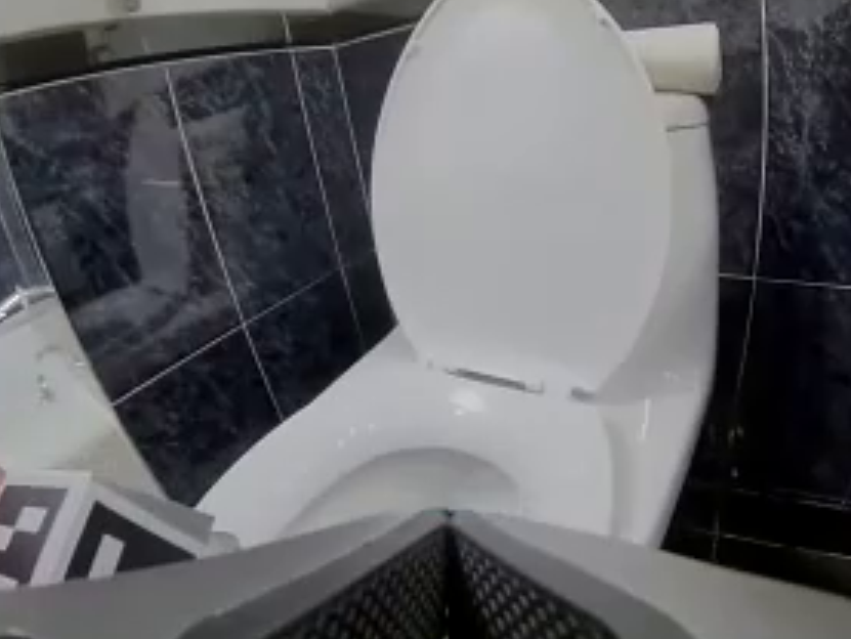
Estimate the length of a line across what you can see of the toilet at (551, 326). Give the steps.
Actual size ≈ 41.7 cm
Edge pixels: (379, 248), (704, 395)
Size in pixels = √((704 − 379)² + (395 − 248)²) = 357 px
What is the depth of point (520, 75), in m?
0.439
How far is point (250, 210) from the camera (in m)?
0.685
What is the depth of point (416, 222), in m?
0.542
